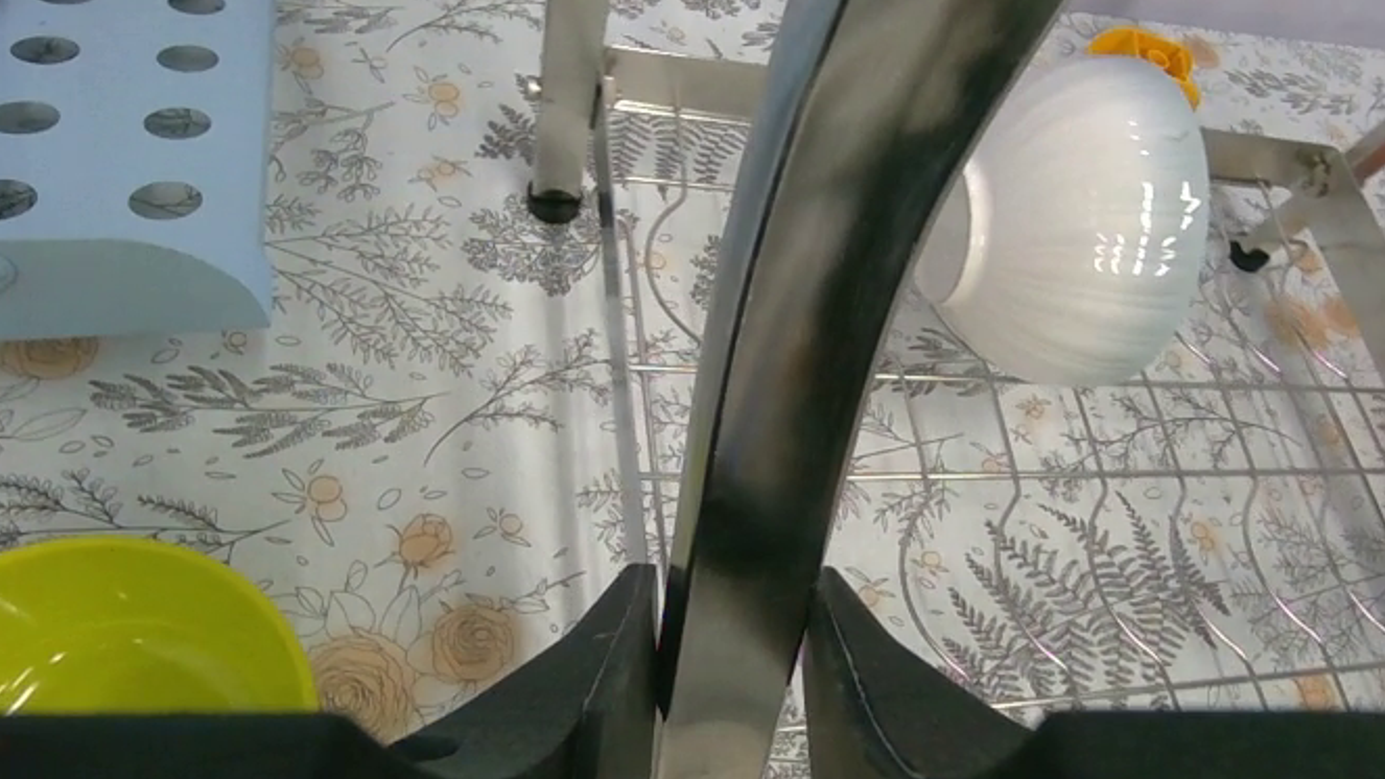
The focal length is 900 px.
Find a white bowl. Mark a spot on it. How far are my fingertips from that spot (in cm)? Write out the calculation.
Where the fingertips would meet: at (736, 574), depth ~ 14.9 cm
White bowl: at (1055, 268), depth ~ 28.5 cm
Forward = object depth - fingertip depth = 28.5 - 14.9 = 13.6 cm
Right of the fingertips ~ 9.9 cm
Down from the fingertips ~ -8.0 cm
Distance = sqrt(forward**2 + right**2 + down**2) = sqrt(13.6**2 + 9.9**2 + (-8.0)**2) = 18.6 cm
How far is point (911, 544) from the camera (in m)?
0.36
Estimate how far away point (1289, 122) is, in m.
0.57
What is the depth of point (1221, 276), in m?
0.49
